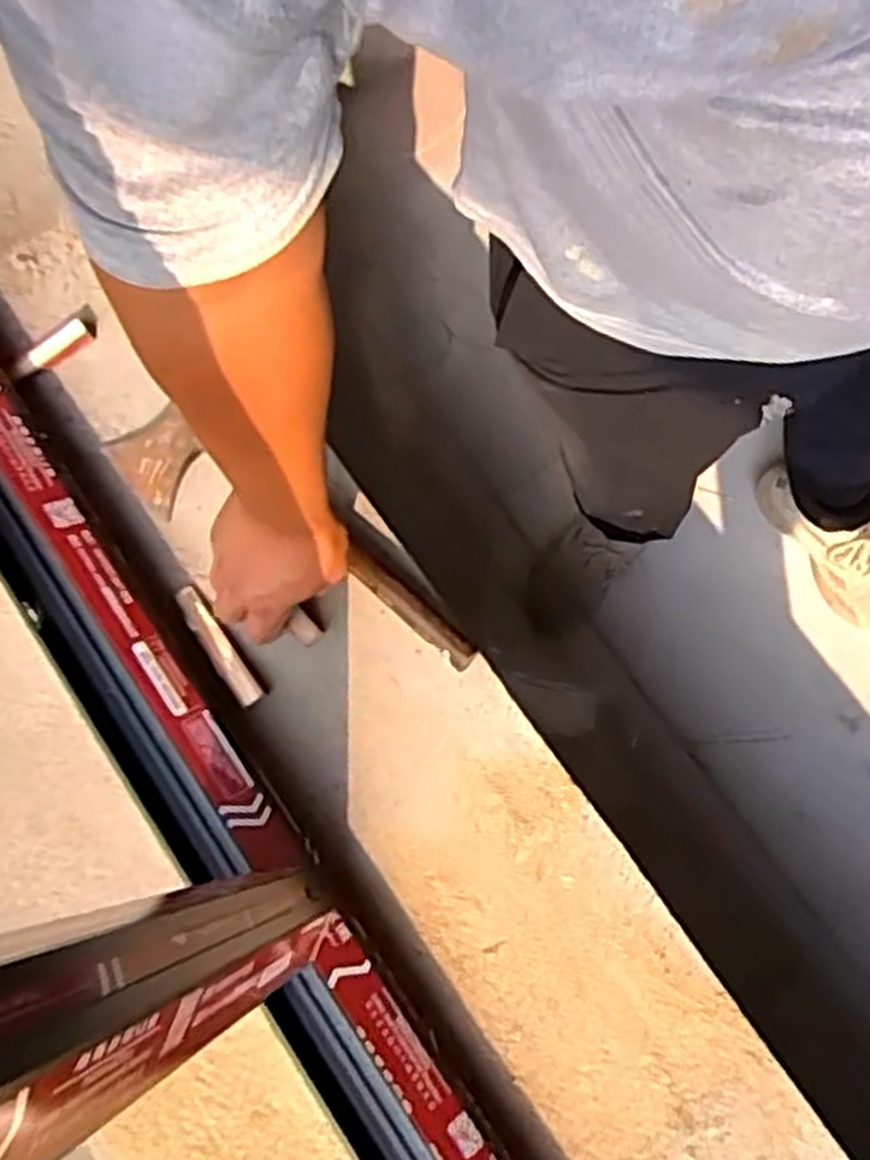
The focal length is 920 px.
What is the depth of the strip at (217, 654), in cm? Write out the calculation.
Edges: (180, 589), (255, 704)
Real span ≈ 11.5 cm
Span in the image = √((255 − 180)² + (704 − 589)²) = 137 px
Depth = focal length × real span ÷ span in the image = 920 × 11.5 ÷ 137 = 77.2 cm
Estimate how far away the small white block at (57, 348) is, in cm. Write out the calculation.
Edges: (22, 370), (91, 324)
Real span ≈ 7.5 cm
Span in the image = √((91 − 22)² + (370 − 324)²) = 83 px
Depth = focal length × real span ÷ span in the image = 920 × 7.5 ÷ 83 = 83.1 cm
